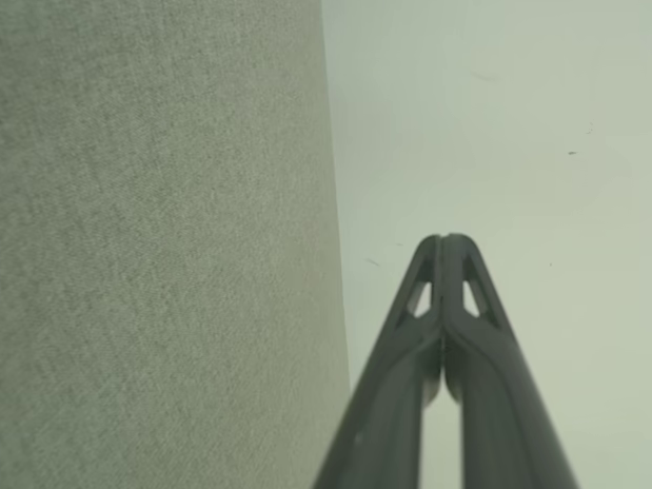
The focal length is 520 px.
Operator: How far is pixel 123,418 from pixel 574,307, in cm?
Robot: around 55.4 centimetres
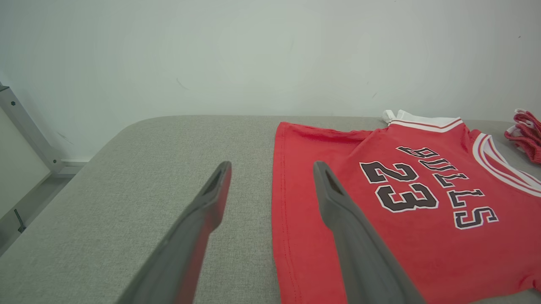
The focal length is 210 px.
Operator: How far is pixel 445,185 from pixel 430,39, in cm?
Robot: around 45.4 centimetres
